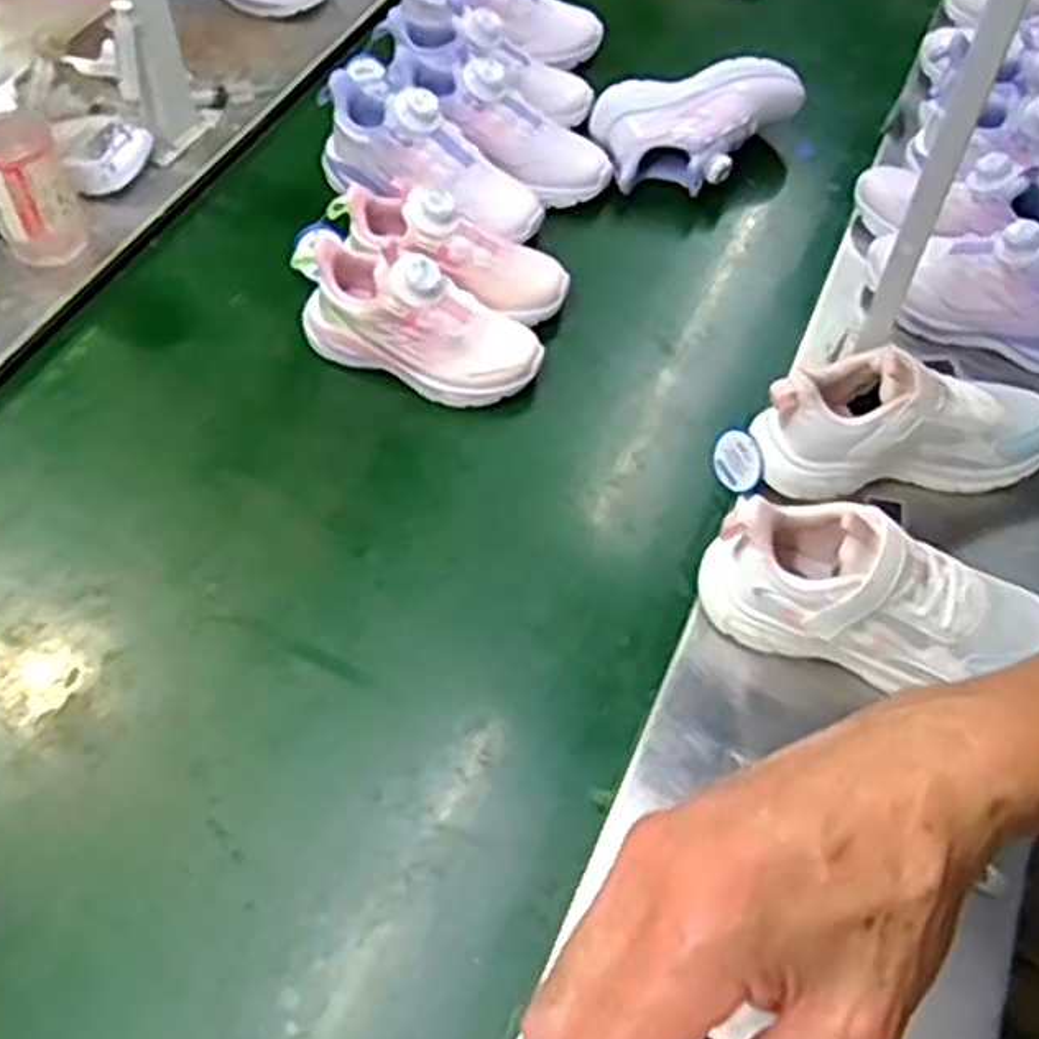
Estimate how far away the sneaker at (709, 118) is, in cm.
103.7
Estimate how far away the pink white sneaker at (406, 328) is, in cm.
86.0
